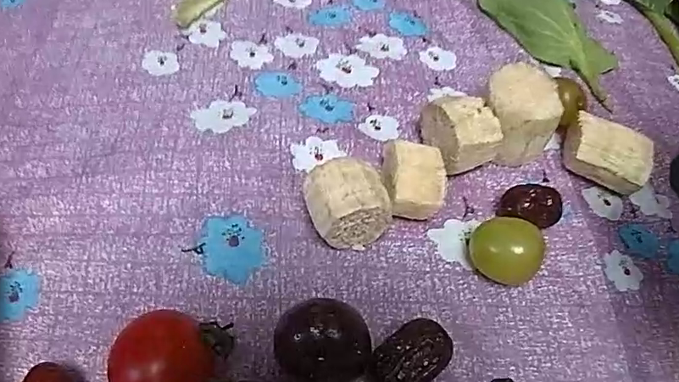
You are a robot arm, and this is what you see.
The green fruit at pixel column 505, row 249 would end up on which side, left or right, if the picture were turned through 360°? right
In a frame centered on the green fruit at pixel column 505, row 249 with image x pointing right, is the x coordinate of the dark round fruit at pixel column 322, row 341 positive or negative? negative
